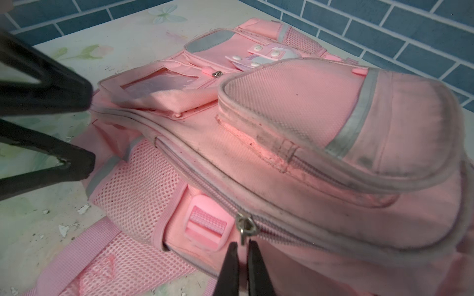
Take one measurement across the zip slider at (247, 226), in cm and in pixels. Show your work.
True size ≈ 1.0 cm
Opposite edges: (238, 229), (256, 225)
Apparent size = sqrt((256 - 238)^2 + (229 - 225)^2) = 18 px
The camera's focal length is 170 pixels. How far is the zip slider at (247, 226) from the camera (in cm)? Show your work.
Distance from the camera = focal length * true size / apparent size = 170 * 1.0 / 18 = 9.4 cm
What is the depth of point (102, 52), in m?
0.359
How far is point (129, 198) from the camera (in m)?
0.141
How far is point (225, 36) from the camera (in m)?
0.301
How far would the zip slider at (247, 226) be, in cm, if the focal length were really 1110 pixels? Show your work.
Distance from the camera = focal length * true size / apparent size = 1110 * 1.0 / 18 = 61.7 cm
